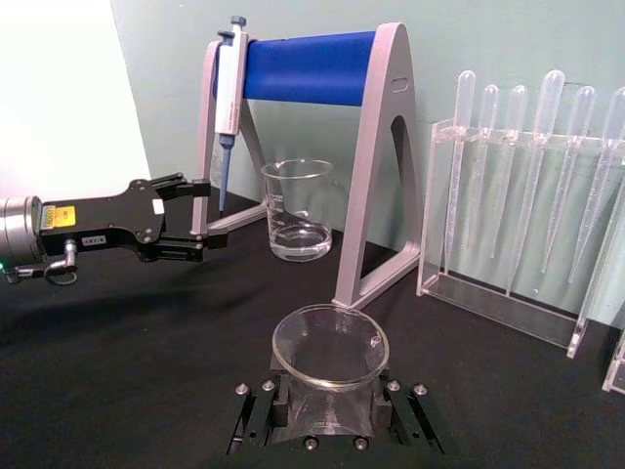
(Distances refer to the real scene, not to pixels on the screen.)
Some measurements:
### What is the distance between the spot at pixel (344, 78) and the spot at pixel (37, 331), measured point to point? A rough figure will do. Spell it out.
Four hundred four millimetres.

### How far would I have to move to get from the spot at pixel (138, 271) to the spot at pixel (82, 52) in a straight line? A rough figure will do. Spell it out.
Six hundred sixty millimetres.

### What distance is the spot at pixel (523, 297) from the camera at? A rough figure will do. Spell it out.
Four hundred fifteen millimetres.

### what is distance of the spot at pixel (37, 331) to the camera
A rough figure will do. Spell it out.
Three hundred ninety-three millimetres.

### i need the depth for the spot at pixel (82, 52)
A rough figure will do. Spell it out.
Eight hundred sixty-seven millimetres.

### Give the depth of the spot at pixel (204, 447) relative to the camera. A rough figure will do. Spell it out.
Two hundred sixty-nine millimetres.

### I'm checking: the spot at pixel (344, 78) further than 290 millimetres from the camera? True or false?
True.

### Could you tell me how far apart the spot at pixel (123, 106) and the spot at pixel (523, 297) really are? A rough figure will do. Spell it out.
Nine hundred seventy millimetres.

